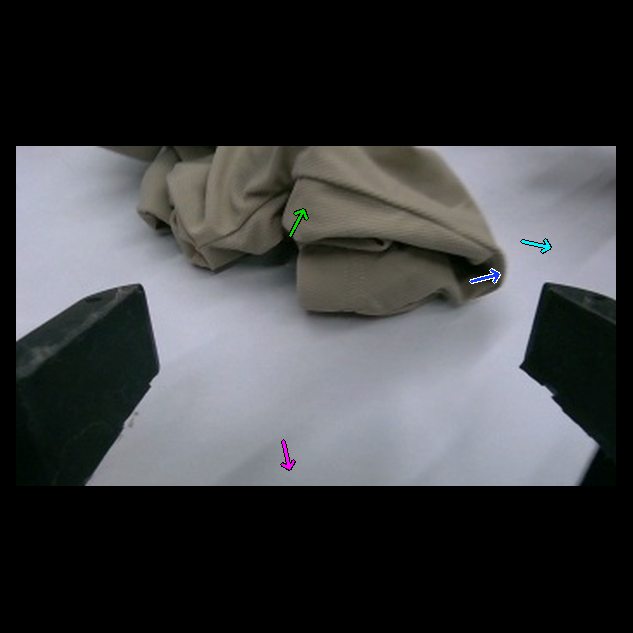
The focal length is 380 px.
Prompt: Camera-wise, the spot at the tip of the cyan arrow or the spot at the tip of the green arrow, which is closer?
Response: Looks like the spot at the tip of the green arrow.

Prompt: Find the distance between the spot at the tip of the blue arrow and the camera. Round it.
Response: It's about 0.16 metres away.

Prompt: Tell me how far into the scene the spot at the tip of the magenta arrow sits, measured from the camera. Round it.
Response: It's about 0.12 metres away.

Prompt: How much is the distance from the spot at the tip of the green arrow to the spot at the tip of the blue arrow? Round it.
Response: Looks like 0.09 metres.

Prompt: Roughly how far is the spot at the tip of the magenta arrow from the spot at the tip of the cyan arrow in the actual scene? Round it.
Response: roughly 0.19 metres

